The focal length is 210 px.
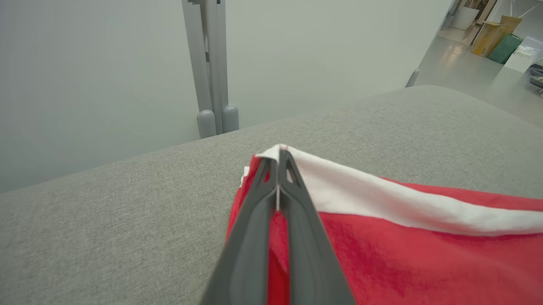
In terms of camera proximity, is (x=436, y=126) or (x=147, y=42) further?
(x=147, y=42)

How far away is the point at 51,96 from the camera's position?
0.335 m

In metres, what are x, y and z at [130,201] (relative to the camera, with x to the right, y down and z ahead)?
(-0.116, 0.046, 0.165)

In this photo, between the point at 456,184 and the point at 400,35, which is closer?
the point at 456,184

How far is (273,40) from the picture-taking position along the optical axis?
495mm

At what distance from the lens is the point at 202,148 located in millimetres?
229

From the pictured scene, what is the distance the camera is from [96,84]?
0.361 metres

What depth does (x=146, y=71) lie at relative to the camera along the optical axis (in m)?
0.395

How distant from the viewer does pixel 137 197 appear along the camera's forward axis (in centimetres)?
16.9

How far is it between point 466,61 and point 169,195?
3.077 metres

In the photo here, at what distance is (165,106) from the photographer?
453mm

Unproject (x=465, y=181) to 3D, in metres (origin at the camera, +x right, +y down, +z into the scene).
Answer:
(0.204, 0.039, 0.211)

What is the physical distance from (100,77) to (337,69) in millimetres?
618

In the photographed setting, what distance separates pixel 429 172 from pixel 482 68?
278.9 centimetres

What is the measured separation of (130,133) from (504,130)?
2.312ft

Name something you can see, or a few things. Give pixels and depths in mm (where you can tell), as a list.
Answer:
- grey upright post [213,62]: 455 mm
- garment [403,250]

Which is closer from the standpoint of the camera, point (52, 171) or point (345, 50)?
point (52, 171)

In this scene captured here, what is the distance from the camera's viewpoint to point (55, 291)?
112 millimetres
